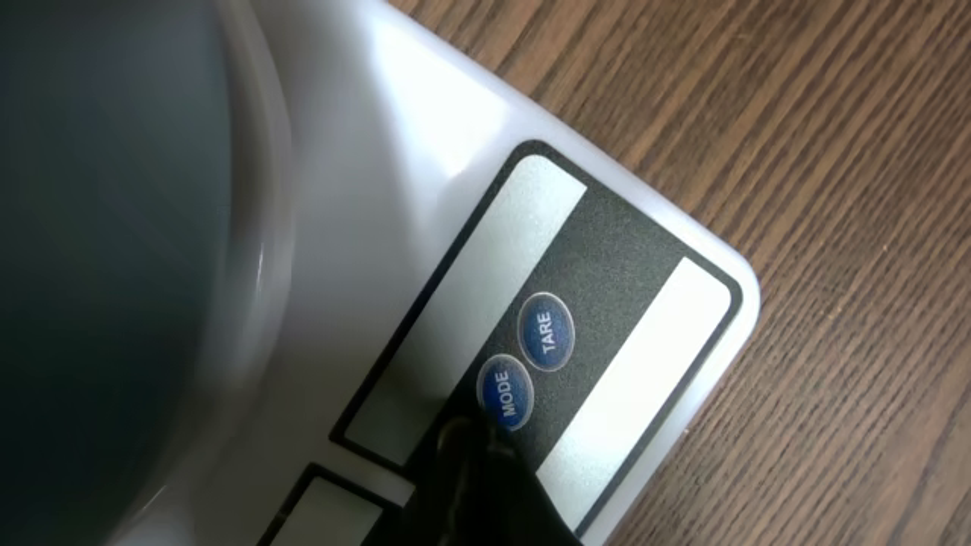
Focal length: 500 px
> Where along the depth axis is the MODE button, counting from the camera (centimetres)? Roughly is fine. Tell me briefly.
Approximately 10 cm.
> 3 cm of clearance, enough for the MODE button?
yes
